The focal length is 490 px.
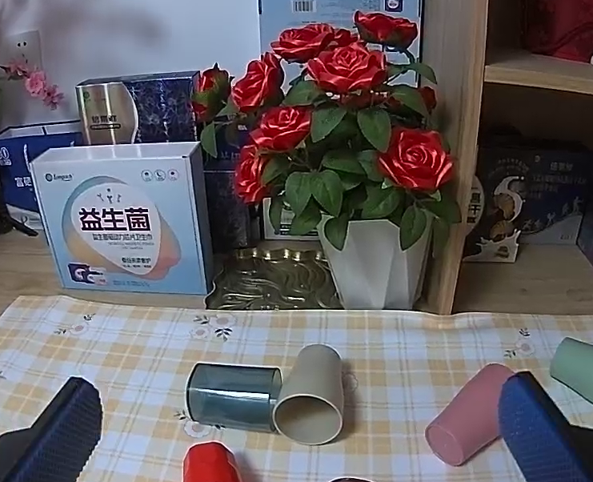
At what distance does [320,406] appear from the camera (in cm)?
53.5

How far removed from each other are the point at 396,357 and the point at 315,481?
219 millimetres

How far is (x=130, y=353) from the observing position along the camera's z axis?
627 millimetres

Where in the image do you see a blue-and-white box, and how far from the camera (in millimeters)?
(124, 226), 741 millimeters

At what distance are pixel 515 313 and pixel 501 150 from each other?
27.3 centimetres

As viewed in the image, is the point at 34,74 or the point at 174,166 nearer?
the point at 174,166

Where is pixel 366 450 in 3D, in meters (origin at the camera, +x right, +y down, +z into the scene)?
(0.075, 0.223, 0.489)

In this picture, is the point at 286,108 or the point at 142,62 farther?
the point at 142,62

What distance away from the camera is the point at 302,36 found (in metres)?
0.54

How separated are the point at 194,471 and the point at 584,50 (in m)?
0.79

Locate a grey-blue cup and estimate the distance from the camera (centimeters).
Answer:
(233, 397), 49.2 centimeters

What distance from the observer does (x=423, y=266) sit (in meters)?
0.68

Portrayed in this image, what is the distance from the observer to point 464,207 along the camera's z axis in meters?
0.59

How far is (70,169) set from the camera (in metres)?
0.70

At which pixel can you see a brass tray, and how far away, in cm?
[267,278], 83.6 cm

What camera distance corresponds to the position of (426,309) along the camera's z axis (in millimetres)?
705

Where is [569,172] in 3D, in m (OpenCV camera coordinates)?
(0.525, -0.130, 0.838)

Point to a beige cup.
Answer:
(313, 406)

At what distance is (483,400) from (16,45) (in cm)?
109.4

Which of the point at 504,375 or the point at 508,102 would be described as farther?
the point at 508,102

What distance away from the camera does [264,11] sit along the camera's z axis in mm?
766
